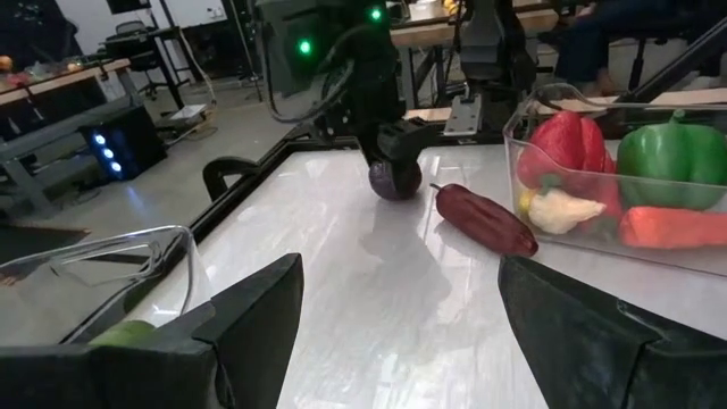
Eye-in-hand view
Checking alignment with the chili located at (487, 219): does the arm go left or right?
right
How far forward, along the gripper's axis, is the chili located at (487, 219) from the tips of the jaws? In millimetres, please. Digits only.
237
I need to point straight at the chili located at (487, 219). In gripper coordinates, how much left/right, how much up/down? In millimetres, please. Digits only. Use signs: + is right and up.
[107, -78]
